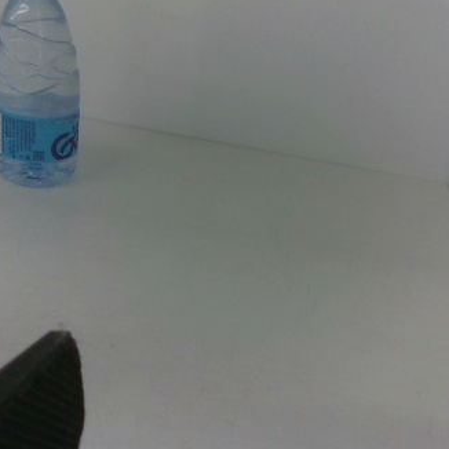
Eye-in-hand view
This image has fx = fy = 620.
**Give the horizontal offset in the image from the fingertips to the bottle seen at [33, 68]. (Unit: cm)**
left by 15.9 cm

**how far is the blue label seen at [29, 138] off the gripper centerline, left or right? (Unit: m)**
left by 0.170 m

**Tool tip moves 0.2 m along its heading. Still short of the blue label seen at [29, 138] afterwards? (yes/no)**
yes

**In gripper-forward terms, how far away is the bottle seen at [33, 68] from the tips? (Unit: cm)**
~36.5 cm

